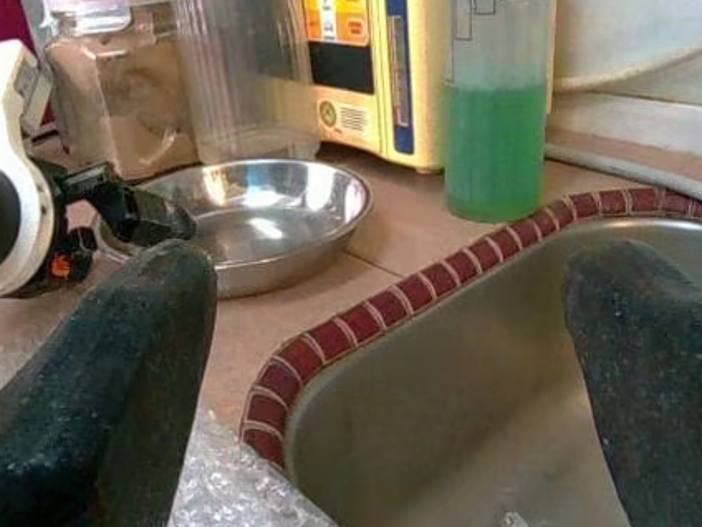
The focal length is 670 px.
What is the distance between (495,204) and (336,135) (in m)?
0.14

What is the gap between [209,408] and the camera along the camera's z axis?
0.24 m

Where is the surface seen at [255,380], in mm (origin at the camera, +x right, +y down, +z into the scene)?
(-40, 49, 282)

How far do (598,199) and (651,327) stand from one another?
1.232 ft

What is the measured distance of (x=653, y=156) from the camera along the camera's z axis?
476 millimetres

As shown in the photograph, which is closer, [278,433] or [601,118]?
[278,433]

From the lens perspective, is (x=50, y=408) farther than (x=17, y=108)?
No

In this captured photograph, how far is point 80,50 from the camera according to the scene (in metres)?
0.46

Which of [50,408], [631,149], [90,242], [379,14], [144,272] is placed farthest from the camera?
[631,149]

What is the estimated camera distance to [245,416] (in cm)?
26.2

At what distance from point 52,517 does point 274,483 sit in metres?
0.15

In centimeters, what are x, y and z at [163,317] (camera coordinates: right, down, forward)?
(-2.2, 0.6, 7.6)

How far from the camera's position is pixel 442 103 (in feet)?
1.29

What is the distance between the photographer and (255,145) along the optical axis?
0.47m

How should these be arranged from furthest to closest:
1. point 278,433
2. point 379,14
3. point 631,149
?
point 631,149 > point 379,14 > point 278,433

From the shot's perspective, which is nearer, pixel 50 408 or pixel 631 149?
pixel 50 408

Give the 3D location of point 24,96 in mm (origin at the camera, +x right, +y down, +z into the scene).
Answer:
(-147, -75, 292)

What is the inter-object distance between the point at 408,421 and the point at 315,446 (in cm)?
7.7

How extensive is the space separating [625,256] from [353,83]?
1.236 feet

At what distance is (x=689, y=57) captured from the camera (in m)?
0.44

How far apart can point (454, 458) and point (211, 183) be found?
231 mm

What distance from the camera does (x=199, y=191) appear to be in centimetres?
43.7

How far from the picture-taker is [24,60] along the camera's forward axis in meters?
0.30
